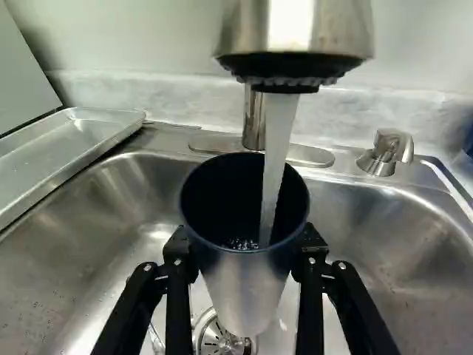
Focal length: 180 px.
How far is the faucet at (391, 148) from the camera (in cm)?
24.0
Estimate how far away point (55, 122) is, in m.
0.393
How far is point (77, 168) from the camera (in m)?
0.261
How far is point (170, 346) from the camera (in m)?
0.079
